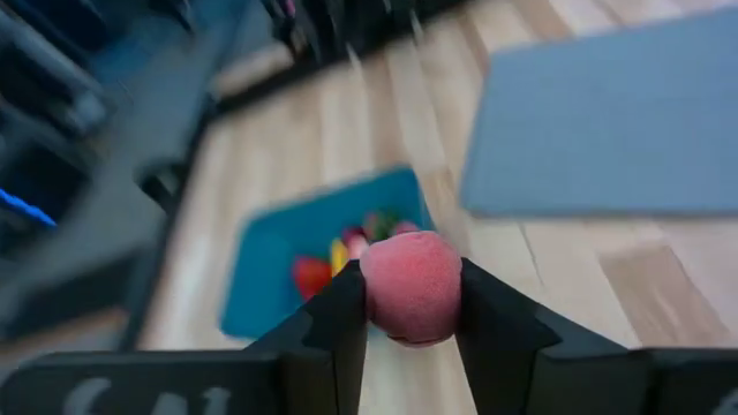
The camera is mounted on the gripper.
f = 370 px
How far am I from the pink toy fruit at 412,287, measured at the fingertips? Answer in a sentence. Answer: That's about 2.0 cm.
